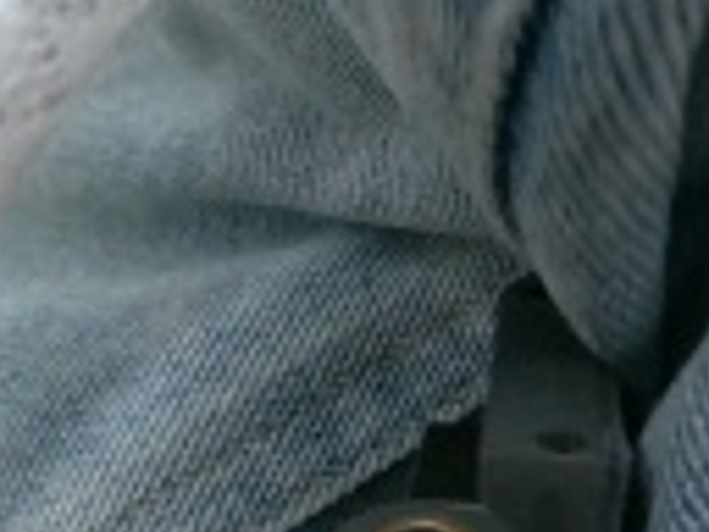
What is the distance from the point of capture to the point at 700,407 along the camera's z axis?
0.259 feet

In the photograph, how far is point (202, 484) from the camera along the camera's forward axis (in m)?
0.133

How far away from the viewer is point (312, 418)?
0.131 m

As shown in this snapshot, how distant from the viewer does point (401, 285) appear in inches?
5.10

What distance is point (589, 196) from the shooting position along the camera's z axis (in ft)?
0.265

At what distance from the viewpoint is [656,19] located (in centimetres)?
7.2

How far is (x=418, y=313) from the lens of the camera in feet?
0.420
